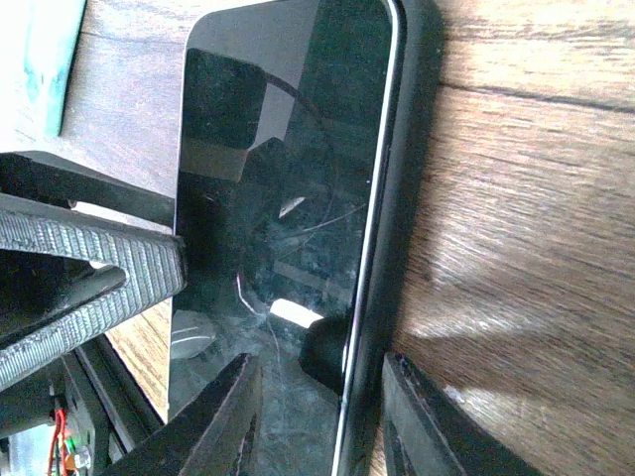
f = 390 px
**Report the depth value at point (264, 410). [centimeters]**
11.1cm.

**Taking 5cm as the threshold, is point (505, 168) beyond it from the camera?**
Yes.

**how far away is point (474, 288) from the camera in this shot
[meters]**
0.082m.

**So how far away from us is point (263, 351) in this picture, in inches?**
4.3in.

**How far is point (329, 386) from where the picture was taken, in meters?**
0.094m.

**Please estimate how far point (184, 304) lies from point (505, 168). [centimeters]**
10.7cm.

